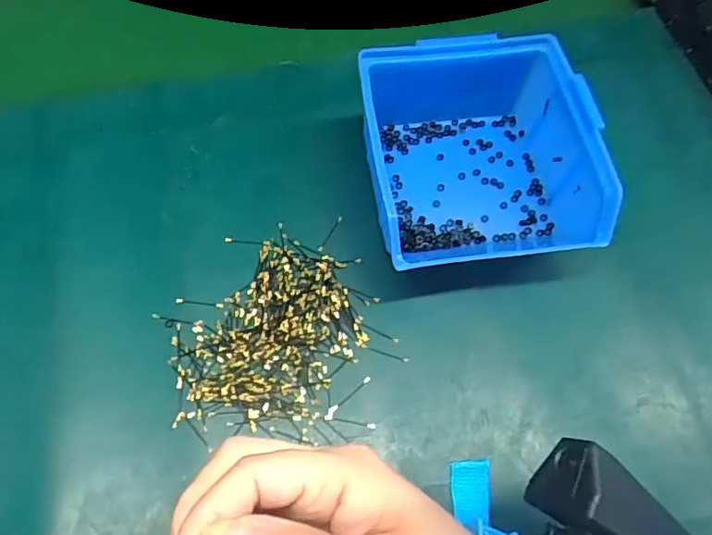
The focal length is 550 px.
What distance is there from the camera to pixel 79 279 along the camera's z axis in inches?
12.79

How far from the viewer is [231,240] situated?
336mm

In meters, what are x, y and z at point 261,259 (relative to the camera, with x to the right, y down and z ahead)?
(-0.057, -0.005, 0.332)

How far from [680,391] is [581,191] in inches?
5.00

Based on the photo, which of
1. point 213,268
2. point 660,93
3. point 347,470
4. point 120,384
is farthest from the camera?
point 660,93

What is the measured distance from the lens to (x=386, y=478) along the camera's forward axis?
0.182 meters

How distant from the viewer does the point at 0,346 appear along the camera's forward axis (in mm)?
303

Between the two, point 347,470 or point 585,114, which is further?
point 585,114

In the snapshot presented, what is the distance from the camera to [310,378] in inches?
11.87

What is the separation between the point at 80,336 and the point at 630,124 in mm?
426

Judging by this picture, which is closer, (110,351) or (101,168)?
(110,351)

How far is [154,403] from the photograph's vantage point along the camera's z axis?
0.958 ft

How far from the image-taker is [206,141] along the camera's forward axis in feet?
1.203

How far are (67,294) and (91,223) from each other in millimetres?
49

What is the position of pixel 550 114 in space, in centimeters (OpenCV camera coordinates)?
(12.0, -9.5, 33.8)

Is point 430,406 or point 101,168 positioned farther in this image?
point 101,168

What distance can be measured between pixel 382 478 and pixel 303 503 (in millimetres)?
27

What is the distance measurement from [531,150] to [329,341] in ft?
0.617

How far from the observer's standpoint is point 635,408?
304 millimetres

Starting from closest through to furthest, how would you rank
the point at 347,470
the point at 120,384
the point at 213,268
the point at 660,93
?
1. the point at 347,470
2. the point at 120,384
3. the point at 213,268
4. the point at 660,93

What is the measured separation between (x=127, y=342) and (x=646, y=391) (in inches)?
11.53

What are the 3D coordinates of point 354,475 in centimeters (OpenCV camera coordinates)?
(0.0, 6.8, 18.0)

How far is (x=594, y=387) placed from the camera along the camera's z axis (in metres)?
0.311
